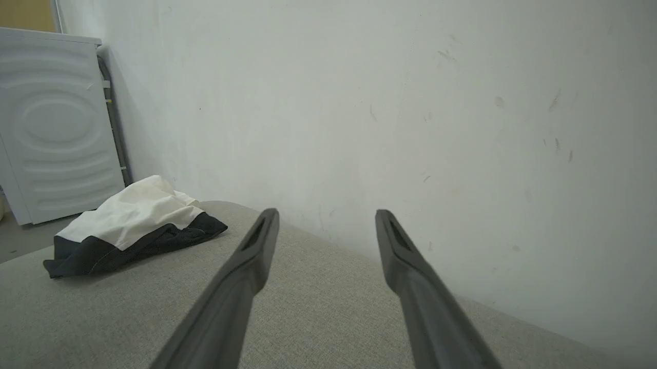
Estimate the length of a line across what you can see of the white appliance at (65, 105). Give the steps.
Actual span ~ 88.6 cm
Edges: (65, 34), (65, 217)
Apparent span = 217 - 34 = 183 px
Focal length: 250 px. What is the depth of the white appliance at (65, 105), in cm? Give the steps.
Distance from the camera = focal length * actual span / apparent span = 250 * 88.6 / 183 = 121.0 cm
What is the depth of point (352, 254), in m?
0.426
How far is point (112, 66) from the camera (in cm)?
125.3
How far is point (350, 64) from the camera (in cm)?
47.6
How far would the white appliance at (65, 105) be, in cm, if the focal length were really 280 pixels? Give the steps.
Distance from the camera = focal length * actual span / apparent span = 280 * 88.6 / 183 = 135.6 cm
